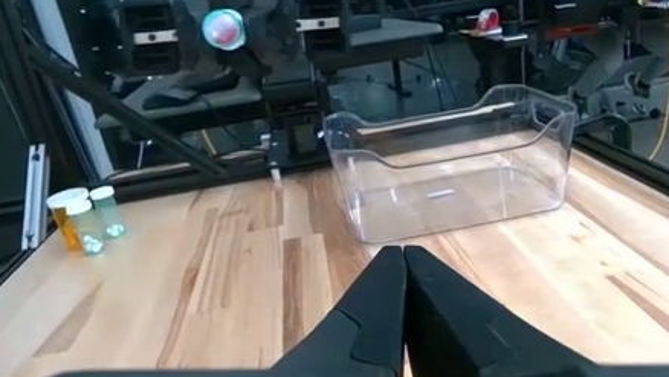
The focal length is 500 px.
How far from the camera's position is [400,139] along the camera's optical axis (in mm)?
722

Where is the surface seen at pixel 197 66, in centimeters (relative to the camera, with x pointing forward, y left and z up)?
(44.4, 12.0, 10.9)

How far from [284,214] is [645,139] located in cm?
284.6

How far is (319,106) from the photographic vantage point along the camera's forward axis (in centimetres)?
74.0

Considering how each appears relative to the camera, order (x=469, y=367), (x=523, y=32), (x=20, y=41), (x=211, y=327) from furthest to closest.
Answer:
1. (x=523, y=32)
2. (x=20, y=41)
3. (x=211, y=327)
4. (x=469, y=367)

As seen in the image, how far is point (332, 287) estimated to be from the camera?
43.8 cm

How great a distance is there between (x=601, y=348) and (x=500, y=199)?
19.1cm

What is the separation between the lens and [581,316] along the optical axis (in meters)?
0.348

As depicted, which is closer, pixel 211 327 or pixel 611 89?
pixel 211 327

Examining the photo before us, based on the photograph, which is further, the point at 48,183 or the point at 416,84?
the point at 416,84

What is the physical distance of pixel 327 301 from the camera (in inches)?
16.55

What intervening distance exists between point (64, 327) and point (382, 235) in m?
0.300

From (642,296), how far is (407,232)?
21.2cm

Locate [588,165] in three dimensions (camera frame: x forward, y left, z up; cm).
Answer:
(58.1, -30.8, 2.8)

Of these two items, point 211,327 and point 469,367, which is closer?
point 469,367

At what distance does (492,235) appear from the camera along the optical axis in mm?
473

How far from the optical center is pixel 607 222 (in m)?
0.458

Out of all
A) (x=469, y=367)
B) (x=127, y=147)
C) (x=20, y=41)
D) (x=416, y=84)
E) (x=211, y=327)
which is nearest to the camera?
(x=469, y=367)

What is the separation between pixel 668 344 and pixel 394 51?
0.866 m

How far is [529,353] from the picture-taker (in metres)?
0.059

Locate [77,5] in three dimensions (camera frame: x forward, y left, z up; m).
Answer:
(3.399, 1.733, 1.240)

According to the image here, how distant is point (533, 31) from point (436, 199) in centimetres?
207.9

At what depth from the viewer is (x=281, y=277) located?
0.469m
